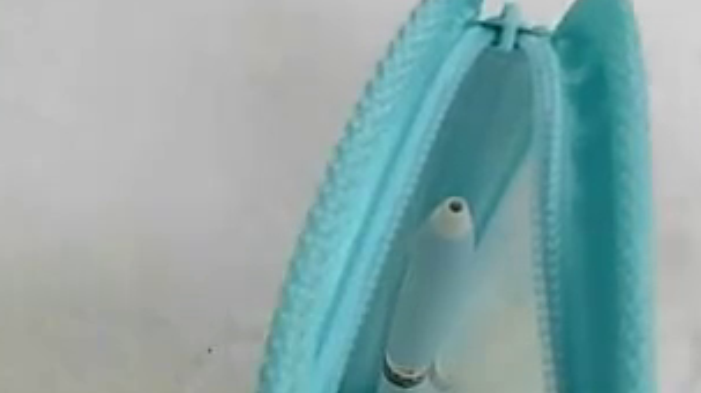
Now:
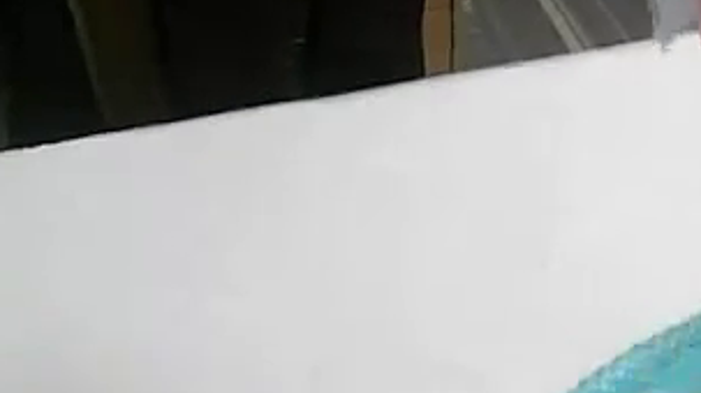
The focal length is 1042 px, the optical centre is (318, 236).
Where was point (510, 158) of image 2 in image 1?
out of view
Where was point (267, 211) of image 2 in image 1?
out of view
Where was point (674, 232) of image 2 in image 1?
out of view
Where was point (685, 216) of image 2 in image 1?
out of view
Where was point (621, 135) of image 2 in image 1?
out of view
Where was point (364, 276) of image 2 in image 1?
out of view
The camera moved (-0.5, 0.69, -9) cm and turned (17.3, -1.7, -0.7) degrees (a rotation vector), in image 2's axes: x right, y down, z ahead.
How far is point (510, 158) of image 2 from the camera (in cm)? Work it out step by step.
Same point in image 1: out of view, so can't triangulate
Depth by eye ≈ 54.2 cm
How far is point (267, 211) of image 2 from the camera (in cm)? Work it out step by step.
Same point in image 1: out of view, so can't triangulate
Depth by eye ≈ 53.3 cm
